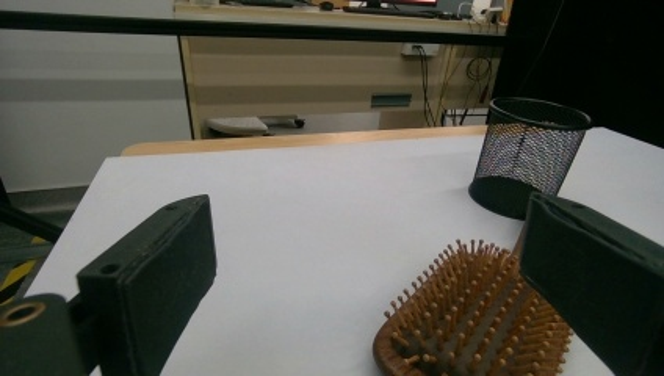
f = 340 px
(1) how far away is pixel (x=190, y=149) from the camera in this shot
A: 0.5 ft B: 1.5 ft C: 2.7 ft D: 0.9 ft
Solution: B: 1.5 ft
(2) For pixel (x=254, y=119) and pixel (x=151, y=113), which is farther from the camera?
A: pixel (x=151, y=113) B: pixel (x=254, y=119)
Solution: B: pixel (x=254, y=119)
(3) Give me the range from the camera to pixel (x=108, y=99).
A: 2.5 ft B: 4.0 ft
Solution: B: 4.0 ft
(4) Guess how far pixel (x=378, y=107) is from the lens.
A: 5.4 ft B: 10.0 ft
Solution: A: 5.4 ft
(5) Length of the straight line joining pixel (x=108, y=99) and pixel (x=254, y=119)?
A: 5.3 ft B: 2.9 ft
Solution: B: 2.9 ft
